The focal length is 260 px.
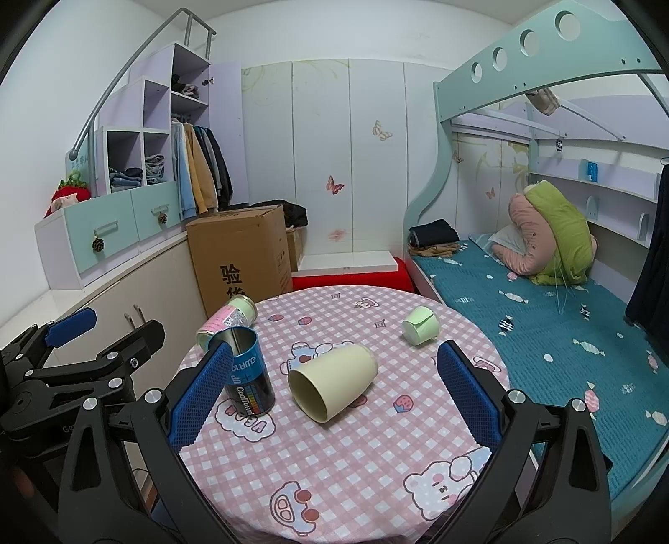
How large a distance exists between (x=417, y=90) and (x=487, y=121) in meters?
0.584

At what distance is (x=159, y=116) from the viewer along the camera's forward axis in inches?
38.89

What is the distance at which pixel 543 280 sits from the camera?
3.617 ft

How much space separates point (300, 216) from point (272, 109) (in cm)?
81.5

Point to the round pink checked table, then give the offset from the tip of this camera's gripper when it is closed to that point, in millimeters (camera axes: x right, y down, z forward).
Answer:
[376,451], offset (47, 177, 113)

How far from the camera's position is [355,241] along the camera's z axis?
6.216 ft

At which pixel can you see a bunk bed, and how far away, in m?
[543,301], 0.964 m

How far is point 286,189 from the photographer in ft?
5.740

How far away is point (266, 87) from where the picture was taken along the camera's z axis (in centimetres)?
145.7

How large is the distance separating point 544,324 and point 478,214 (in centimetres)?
120.4

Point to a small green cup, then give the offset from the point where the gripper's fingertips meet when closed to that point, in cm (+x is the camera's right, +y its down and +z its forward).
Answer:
(420, 325), offset (13.9, 5.6, 27.1)

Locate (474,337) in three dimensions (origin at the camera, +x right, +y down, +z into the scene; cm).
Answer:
(26.1, 12.8, 41.7)

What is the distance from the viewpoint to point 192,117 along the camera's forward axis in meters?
1.427

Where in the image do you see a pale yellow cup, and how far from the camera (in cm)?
(332,383), 27.4 cm

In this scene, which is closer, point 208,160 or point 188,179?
point 188,179

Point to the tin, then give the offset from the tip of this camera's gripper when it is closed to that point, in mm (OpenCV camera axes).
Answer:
[247,376], offset (-104, 90, 141)

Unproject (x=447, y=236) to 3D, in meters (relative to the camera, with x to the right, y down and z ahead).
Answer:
(0.740, -0.215, 1.577)

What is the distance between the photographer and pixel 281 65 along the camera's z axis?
4.567 feet

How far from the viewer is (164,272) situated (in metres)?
0.964

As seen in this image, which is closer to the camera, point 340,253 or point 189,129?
point 189,129

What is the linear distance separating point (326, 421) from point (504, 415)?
0.259m
